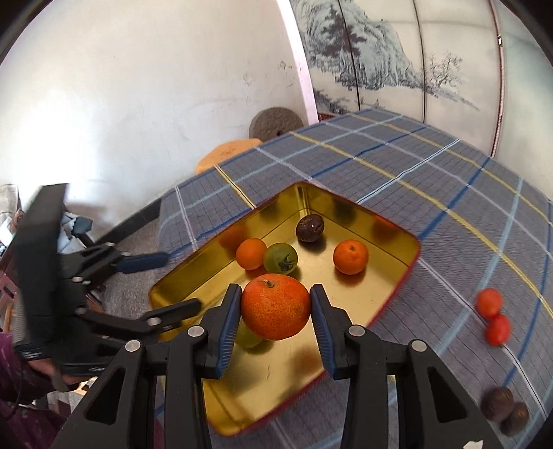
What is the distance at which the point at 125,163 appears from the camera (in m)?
1.31

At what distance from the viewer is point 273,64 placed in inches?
54.42

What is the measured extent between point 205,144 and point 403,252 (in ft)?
5.41

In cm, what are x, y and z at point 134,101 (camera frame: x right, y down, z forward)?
(-99.5, -88.4, 109.3)

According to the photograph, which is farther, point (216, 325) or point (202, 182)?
point (202, 182)

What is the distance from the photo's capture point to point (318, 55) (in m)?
1.22

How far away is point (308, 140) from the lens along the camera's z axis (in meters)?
0.49

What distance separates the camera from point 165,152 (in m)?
1.43

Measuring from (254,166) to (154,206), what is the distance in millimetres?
1500

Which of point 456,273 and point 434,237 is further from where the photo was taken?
point 434,237

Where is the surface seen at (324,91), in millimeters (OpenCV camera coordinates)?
(374, -1056, 1443)

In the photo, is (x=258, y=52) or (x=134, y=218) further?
(x=134, y=218)

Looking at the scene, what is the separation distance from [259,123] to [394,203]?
149.4 centimetres

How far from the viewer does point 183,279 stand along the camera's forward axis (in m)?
0.23

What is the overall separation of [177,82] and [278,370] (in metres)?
1.68

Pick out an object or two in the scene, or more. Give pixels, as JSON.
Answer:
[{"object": "gold tin tray", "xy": [390, 292]}]

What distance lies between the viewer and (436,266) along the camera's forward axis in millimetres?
195

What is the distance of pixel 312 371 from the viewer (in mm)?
156
